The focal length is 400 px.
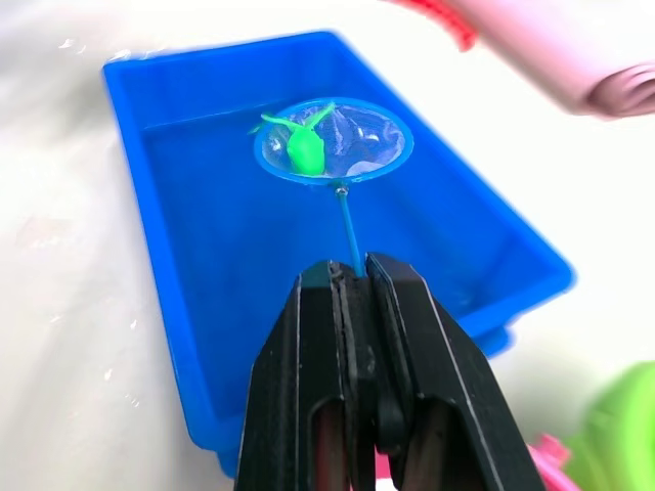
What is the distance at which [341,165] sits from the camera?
7.64 inches

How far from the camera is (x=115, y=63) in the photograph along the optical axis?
0.29 m

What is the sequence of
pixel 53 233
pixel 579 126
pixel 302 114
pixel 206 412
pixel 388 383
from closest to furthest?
pixel 388 383 → pixel 206 412 → pixel 302 114 → pixel 53 233 → pixel 579 126

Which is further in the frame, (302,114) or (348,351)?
(302,114)

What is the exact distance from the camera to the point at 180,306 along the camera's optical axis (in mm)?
181

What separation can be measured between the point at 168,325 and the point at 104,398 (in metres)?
0.09

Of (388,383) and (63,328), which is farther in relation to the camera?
(63,328)

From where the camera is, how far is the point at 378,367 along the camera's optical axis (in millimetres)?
63

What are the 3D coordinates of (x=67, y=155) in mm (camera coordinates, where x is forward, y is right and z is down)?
(335, -219, -73)

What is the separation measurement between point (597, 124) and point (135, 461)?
0.48 meters

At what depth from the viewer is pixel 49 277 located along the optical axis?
26.7 cm

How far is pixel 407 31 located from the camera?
0.51m

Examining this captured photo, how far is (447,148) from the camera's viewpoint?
24.5 cm

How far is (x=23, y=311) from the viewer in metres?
0.25

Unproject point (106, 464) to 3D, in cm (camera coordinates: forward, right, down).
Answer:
(20.2, -11.2, 11.3)

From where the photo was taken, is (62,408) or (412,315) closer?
(412,315)

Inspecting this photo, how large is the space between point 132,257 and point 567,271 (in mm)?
265

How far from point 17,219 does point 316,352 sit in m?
0.33

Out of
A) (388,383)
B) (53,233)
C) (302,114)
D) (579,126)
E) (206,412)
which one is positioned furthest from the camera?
(579,126)

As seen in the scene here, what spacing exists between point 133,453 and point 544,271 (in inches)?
9.12

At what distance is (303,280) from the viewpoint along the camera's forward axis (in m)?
0.08

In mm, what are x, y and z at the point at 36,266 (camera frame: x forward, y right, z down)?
(272, -199, 17)

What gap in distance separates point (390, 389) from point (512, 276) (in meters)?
0.19
